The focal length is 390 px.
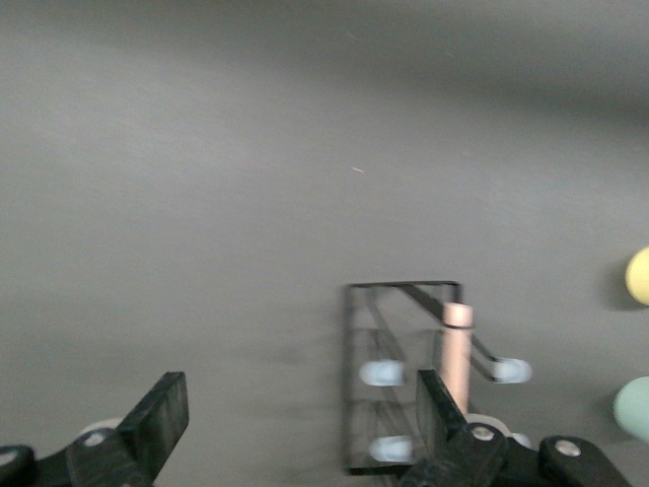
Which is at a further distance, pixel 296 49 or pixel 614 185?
pixel 614 185

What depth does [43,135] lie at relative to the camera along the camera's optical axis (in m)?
0.43

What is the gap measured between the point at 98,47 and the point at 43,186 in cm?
16.6

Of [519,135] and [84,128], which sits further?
[519,135]

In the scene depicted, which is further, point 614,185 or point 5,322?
point 614,185

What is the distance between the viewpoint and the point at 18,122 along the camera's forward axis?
429 millimetres

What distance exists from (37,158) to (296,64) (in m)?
0.31

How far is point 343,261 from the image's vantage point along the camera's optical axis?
0.46m

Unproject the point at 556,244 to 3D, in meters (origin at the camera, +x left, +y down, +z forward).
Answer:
(-0.276, -0.005, 0.472)

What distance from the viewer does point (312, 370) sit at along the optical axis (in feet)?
1.52

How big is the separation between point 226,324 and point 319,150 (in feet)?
0.74

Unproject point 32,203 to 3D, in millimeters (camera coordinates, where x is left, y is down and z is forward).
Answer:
(328, -50, 434)

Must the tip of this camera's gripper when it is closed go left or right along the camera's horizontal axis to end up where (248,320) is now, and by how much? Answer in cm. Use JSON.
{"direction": "left", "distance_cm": 8.1}

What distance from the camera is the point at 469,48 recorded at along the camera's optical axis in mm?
452

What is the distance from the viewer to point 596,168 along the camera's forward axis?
46.9 cm

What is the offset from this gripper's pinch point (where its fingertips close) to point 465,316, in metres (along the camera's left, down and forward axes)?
(-0.104, -0.016, 0.102)

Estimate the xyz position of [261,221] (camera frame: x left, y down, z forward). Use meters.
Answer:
(0.076, -0.030, 0.450)

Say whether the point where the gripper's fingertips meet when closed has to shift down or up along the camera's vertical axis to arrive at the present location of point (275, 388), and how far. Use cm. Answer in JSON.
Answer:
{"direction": "down", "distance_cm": 10.2}

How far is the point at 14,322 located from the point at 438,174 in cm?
51.2

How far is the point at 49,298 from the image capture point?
0.44m

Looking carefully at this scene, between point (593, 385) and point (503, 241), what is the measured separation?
215mm

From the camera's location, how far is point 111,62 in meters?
0.43

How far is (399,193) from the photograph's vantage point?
1.504 feet

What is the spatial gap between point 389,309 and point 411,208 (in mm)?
122

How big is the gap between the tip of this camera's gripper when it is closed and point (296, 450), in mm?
352
